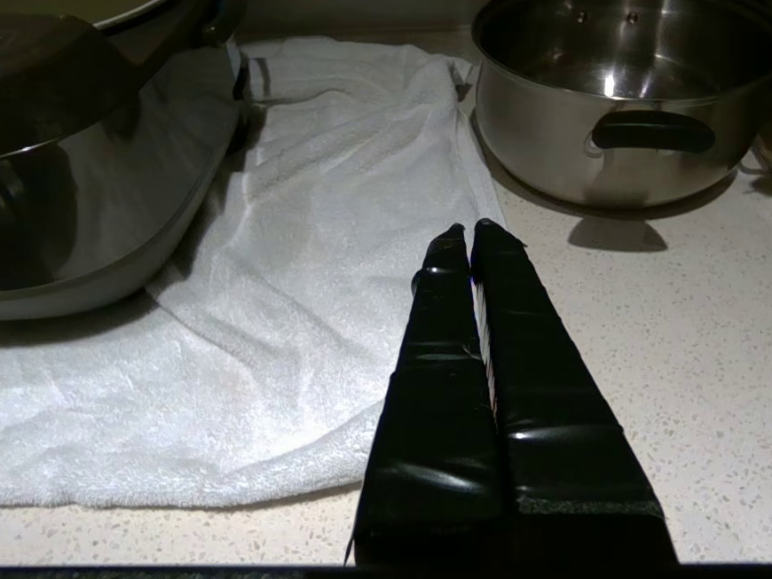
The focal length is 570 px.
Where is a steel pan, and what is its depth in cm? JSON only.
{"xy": [628, 80], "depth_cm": 58.1}
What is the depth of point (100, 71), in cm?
31.8
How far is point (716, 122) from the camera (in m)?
0.41
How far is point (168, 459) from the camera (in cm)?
33.3
